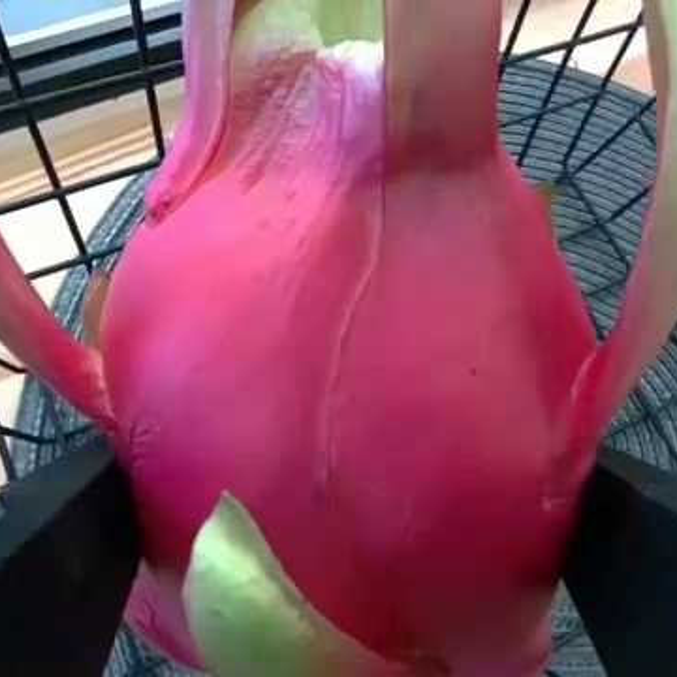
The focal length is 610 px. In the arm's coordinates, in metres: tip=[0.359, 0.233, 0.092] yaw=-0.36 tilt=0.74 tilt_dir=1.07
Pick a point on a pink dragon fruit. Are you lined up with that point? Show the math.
Pink dragon fruit: pixel (341, 358)
Spot straight below the gripper: (355, 450)
Gap right in the image: about -0.011 m
Gap up in the image: about 0.002 m
Image right, in the arm's axes = (cos(yaw), sin(yaw)) = (cos(-0.36), sin(-0.36)) = (0.936, -0.352)
Image up, in the arm's axes = (-sin(yaw), cos(yaw)) = (0.352, 0.936)
Move = gap right * image right + gap up * image up = -0.011 * (0.936, -0.352) + 0.002 * (0.352, 0.936) = (-0.010, 0.006) m
New position = tip + move = (0.359, 0.233) + (-0.010, 0.006) = (0.349, 0.239) m
Distance to move = sqrt((-0.010)^2 + 0.006^2) = 0.012 m
Lined up (within 0.02 m)? 0.012 < 0.02, so yes
